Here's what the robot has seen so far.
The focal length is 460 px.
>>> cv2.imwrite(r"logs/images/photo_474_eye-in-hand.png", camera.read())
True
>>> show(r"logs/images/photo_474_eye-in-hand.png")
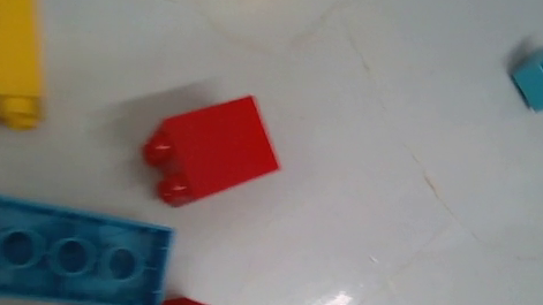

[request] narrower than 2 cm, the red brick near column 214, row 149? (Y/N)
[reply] N
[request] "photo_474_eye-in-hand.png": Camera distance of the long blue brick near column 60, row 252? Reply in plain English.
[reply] Estimated at 15.4 cm.
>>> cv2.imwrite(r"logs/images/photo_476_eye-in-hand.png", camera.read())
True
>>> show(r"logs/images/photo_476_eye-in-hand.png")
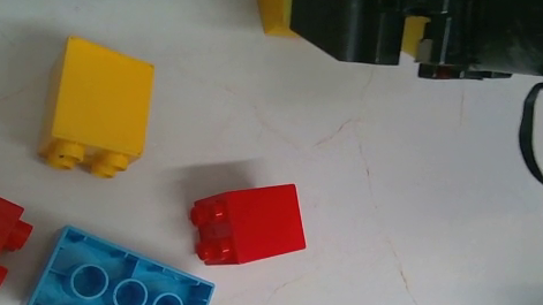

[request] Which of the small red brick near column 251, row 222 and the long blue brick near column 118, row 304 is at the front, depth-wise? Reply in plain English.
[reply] The long blue brick, by the look of it.
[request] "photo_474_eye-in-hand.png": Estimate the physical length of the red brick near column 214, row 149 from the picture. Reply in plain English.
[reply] Maybe 4.7 cm.
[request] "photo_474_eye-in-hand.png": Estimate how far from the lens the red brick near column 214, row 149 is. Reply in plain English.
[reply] That's 16.9 cm.
